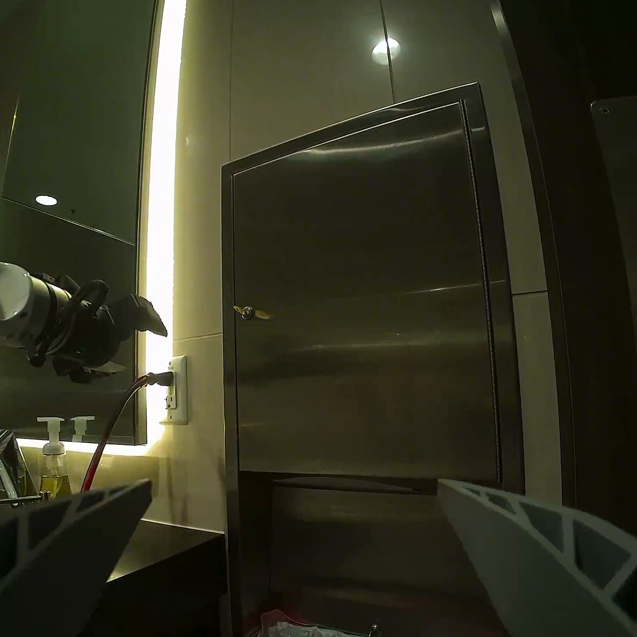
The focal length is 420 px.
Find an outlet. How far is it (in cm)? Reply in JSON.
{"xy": [177, 392], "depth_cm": 73.0}
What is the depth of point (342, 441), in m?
0.585
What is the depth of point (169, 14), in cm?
79.1
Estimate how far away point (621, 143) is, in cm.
24.0
